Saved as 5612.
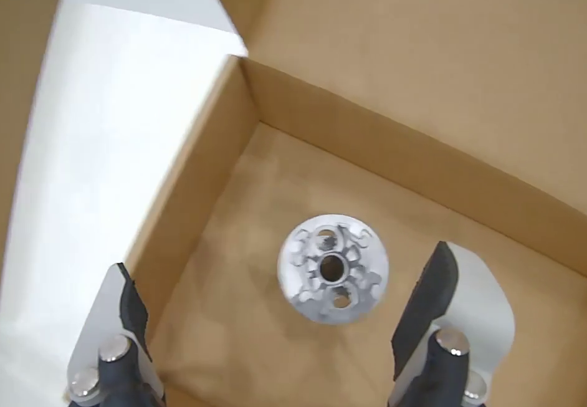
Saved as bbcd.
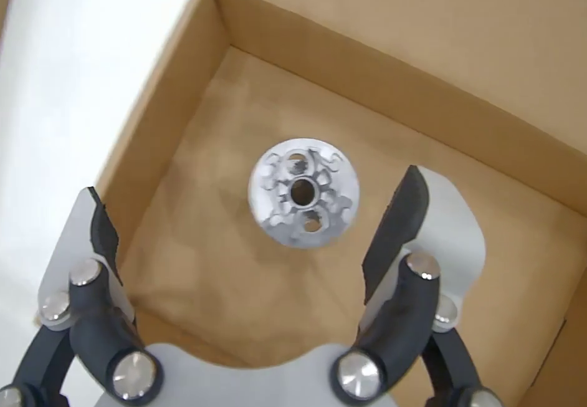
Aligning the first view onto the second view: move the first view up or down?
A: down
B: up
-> B
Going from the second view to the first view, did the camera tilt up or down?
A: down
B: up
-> B
